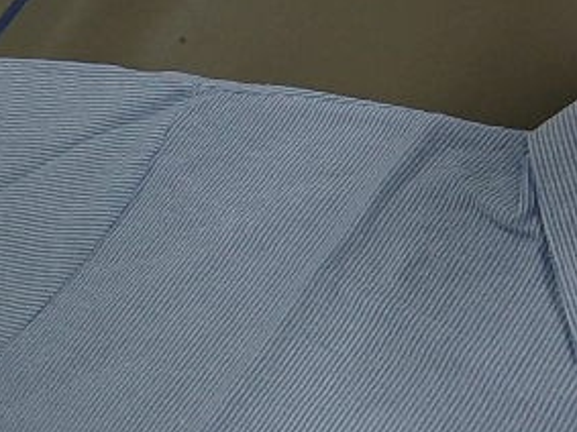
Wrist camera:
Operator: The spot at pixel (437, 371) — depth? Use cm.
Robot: From the look of it, the spot at pixel (437, 371) is 39.9 cm from the camera.
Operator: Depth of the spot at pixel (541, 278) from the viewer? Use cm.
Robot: The camera sees the spot at pixel (541, 278) at a depth of 40.7 cm.
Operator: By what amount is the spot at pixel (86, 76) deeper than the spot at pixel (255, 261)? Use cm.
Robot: The front-to-back separation from the spot at pixel (255, 261) back to the spot at pixel (86, 76) is 7.8 cm.
